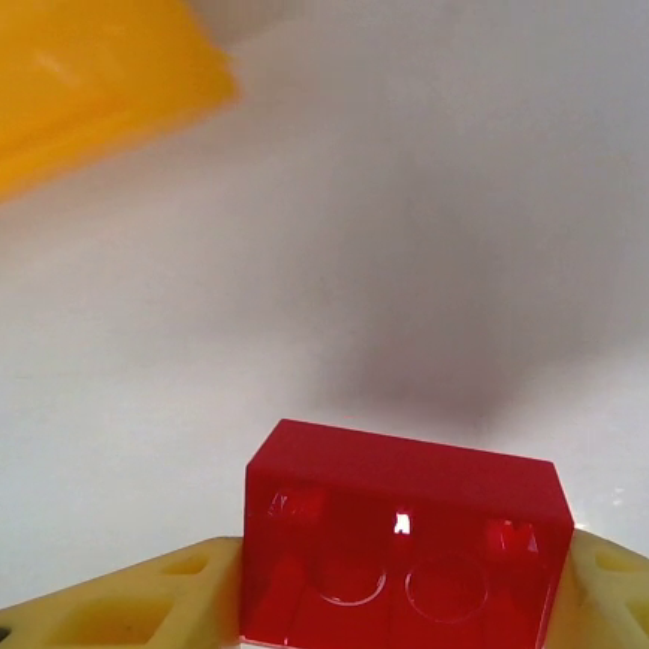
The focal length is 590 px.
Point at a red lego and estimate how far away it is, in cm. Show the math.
Location: (403, 554)
Edge pixels: (246, 529), (558, 580)
Apparent span = √((558 - 246)² + (580 - 529)²) = 316 px
Actual span ≈ 4.6 cm
Depth = focal length × actual span / apparent span = 590 × 4.6 / 316 = 8.6 cm
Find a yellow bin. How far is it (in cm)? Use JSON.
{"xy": [30, 88], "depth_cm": 8.8}
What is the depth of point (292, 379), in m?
0.134
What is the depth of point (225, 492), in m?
0.143
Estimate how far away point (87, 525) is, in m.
0.150
